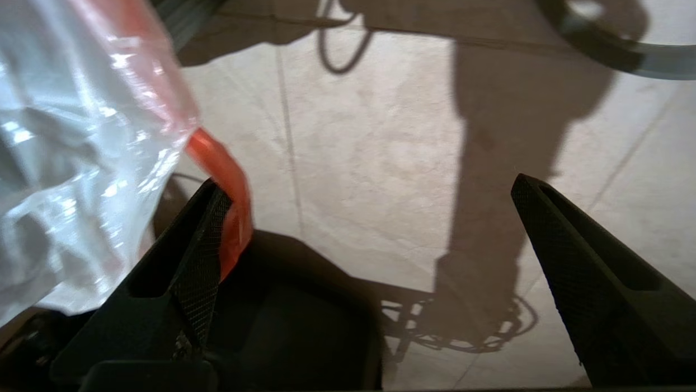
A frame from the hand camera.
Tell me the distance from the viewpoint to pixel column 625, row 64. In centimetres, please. That's 24.5 centimetres.
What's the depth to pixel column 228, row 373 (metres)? About 0.364 metres from the camera.
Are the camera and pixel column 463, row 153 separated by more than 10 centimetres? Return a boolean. True
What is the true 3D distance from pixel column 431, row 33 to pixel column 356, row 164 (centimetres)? About 15.0 centimetres apart.
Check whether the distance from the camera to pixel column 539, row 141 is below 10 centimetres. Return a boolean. False
